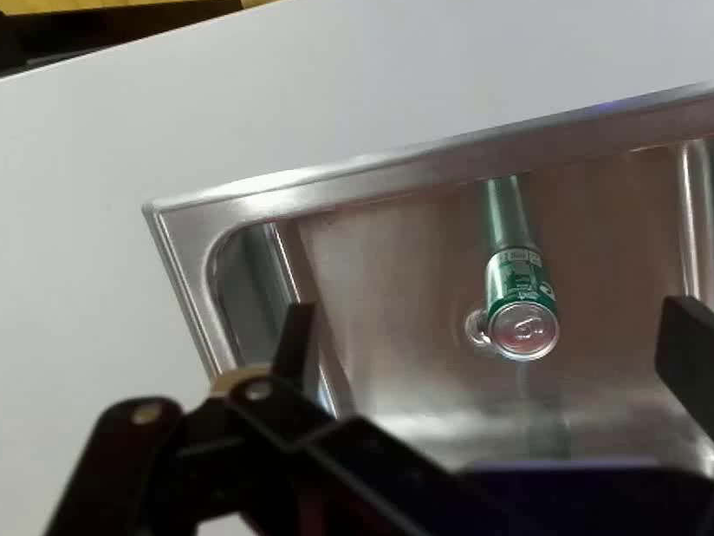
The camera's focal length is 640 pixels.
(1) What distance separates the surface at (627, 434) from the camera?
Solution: around 23.7 in
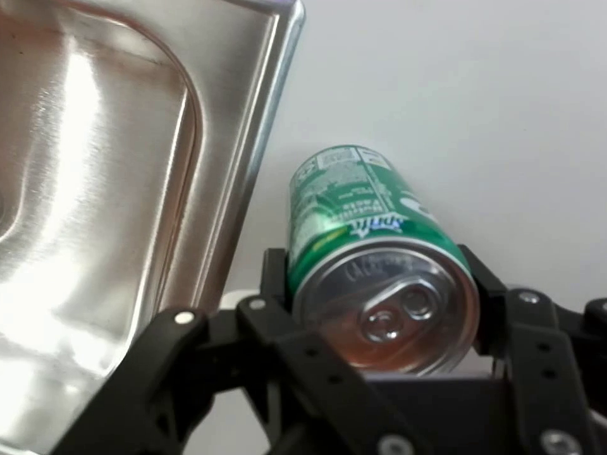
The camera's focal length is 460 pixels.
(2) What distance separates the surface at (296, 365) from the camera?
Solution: around 3.6 in
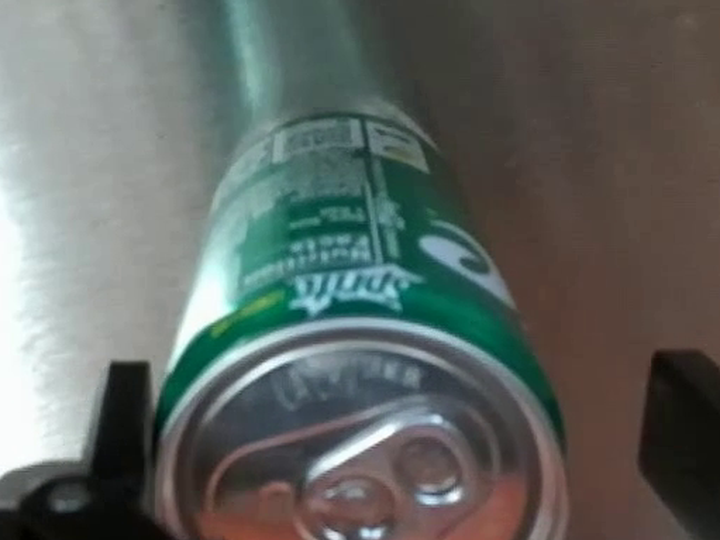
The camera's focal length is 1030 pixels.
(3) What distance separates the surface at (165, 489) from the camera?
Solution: around 5.4 in
